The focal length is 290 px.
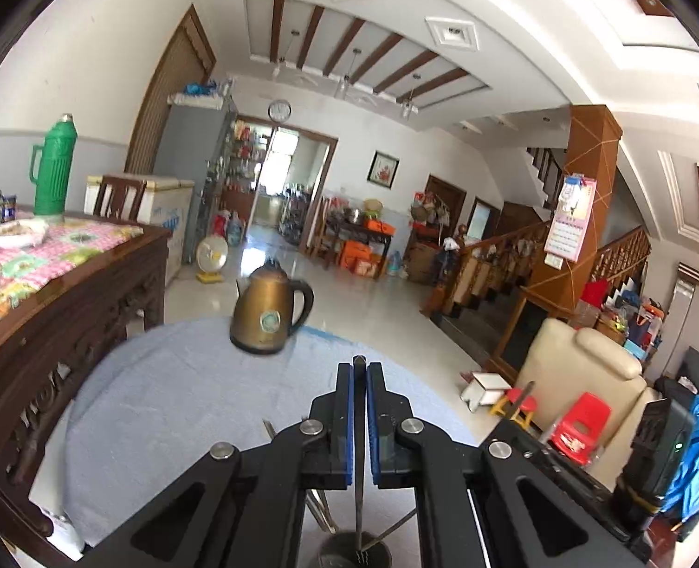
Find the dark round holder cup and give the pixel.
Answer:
[351,556]

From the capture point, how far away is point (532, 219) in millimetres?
4809

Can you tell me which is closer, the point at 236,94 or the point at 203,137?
the point at 203,137

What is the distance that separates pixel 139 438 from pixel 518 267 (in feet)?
13.75

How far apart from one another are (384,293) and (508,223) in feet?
11.96

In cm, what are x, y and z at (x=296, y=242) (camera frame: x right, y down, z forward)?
(-94.0, -73.7, 501.4)

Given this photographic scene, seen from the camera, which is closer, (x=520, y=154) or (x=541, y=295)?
(x=541, y=295)

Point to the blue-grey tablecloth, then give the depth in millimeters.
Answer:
[177,410], 411 millimeters

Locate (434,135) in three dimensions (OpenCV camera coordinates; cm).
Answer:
(155.7, -278.9, 463.7)

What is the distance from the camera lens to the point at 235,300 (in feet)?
7.59

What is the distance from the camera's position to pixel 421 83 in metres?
2.87

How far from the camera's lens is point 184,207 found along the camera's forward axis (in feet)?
6.94

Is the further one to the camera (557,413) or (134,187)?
(557,413)

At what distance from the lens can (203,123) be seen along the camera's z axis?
2246mm

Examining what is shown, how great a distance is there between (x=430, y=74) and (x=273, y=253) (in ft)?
10.69

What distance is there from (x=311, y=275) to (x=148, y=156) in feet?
8.06

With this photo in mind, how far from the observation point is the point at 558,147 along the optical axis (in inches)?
116.97

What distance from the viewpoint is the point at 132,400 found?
0.38m

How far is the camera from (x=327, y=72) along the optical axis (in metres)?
3.12
